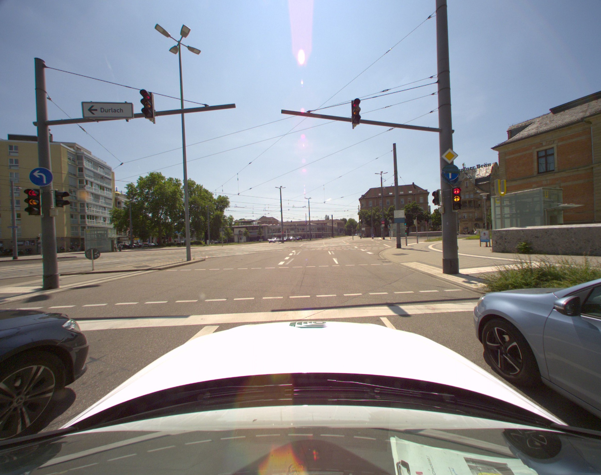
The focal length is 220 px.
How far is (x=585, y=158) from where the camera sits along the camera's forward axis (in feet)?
68.8

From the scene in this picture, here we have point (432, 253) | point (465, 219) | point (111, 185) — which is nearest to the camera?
point (432, 253)

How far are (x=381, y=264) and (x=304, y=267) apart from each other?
4132 millimetres

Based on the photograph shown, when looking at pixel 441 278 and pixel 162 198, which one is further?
pixel 162 198

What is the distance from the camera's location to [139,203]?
5573 centimetres

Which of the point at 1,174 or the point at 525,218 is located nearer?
the point at 525,218

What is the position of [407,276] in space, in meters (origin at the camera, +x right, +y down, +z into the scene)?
(3.81, 1.46, 8.34)

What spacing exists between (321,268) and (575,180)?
2819 centimetres

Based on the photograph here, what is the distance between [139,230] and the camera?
173 feet

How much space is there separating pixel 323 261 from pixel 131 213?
61.2 meters

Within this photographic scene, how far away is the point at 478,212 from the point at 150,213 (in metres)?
103

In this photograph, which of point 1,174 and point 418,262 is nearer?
point 418,262

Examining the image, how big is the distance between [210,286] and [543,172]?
3354cm

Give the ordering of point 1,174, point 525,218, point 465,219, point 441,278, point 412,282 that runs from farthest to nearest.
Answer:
point 465,219 > point 1,174 > point 525,218 > point 441,278 > point 412,282

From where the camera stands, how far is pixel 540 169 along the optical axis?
23972 millimetres

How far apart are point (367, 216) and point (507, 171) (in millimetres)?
52105

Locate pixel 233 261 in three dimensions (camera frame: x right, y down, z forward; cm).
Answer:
(-481, 167, 1522)

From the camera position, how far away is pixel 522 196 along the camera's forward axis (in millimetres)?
18194

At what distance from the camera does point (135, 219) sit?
5469cm

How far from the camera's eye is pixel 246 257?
58.5 feet

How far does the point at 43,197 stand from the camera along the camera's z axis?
46467mm

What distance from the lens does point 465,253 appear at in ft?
44.7

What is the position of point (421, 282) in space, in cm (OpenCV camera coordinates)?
(375, 146, 722)
